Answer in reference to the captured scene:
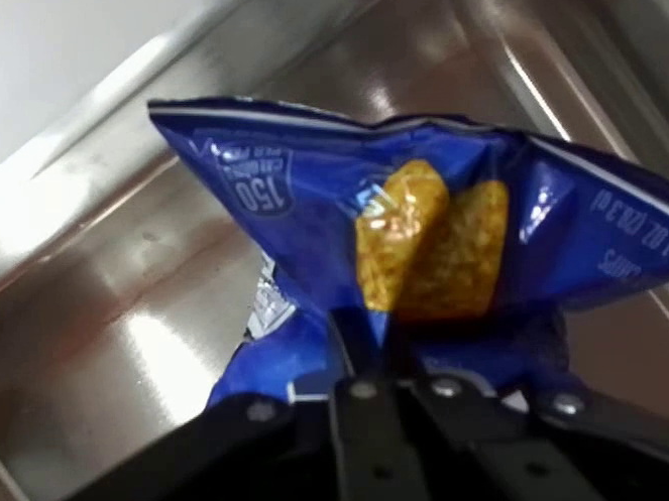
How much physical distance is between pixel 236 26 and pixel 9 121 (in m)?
0.089

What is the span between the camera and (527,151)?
0.501ft

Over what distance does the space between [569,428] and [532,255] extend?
48 millimetres

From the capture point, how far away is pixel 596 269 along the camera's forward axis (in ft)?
0.512

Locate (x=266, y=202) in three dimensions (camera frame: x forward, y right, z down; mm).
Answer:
(153, -14, -10)

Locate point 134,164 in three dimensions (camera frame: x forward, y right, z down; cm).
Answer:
(25.1, -7.0, -3.0)

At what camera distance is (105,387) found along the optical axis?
1.244 feet

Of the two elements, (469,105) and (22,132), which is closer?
(22,132)

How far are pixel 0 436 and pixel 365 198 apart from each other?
32.1 centimetres

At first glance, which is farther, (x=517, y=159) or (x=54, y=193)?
(x=54, y=193)

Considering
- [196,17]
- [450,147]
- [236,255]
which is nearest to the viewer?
[450,147]

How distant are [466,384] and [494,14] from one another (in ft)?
0.758

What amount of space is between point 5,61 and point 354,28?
0.123 m

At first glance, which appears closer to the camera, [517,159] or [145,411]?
[517,159]

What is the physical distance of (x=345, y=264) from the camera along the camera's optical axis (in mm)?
151

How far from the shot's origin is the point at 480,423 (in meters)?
0.117

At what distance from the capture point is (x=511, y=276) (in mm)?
157

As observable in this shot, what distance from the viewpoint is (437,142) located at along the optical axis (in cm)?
15.1

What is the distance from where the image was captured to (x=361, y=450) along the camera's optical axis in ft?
0.336

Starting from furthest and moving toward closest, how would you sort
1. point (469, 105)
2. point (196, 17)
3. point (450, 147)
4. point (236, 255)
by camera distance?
point (236, 255), point (469, 105), point (196, 17), point (450, 147)

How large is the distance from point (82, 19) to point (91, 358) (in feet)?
0.635

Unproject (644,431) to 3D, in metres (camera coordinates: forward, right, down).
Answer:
(0.115, 0.045, 0.027)

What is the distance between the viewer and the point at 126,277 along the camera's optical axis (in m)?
0.366
